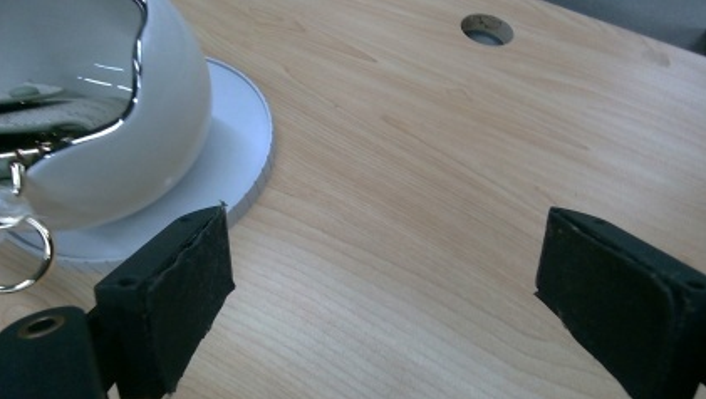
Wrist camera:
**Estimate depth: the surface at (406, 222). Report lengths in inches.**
8.8 inches.

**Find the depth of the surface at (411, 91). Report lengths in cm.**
Around 28.6 centimeters.

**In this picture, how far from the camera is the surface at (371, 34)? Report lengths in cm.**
About 32.1 centimeters from the camera.

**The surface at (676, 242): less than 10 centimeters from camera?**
no

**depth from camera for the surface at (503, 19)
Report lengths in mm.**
That's 348 millimeters.

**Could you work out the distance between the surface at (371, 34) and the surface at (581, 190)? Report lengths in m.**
0.210 meters

